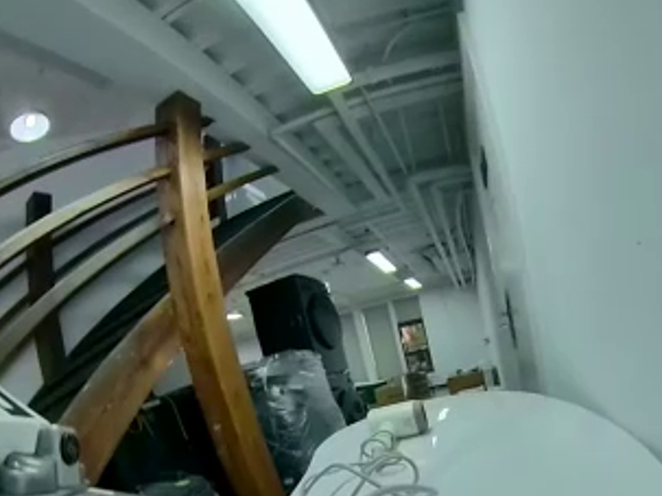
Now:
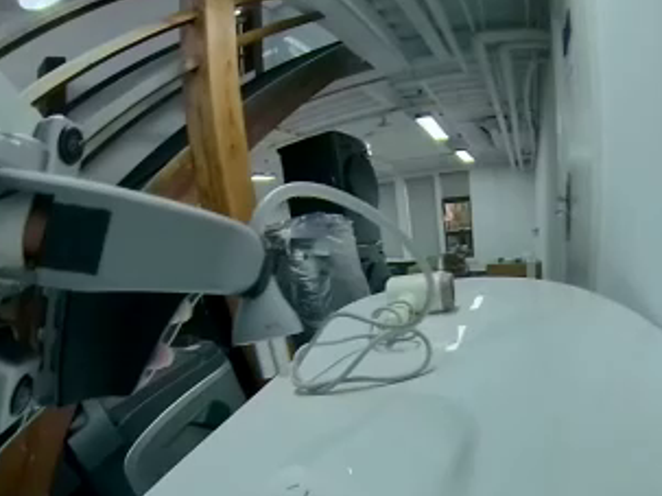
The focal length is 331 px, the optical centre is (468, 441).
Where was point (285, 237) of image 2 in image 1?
[261, 375]
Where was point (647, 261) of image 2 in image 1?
[582, 361]
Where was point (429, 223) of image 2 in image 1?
[389, 347]
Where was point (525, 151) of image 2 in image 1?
[465, 271]
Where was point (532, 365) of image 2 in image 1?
[501, 471]
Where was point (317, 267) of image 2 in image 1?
[294, 401]
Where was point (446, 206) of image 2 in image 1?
[402, 329]
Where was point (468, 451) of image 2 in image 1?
out of view
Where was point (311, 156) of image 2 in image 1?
[277, 300]
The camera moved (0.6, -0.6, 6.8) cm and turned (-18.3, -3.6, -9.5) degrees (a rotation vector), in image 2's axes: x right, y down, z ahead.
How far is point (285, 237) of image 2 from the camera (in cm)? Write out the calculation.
Same point in image 1: (261, 375)
Lens distortion: too large to triangulate
Depth ≈ 124.0 cm
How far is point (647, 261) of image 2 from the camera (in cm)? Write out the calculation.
Same point in image 1: (582, 361)
Lens distortion: too large to triangulate
Depth ≈ 46.5 cm
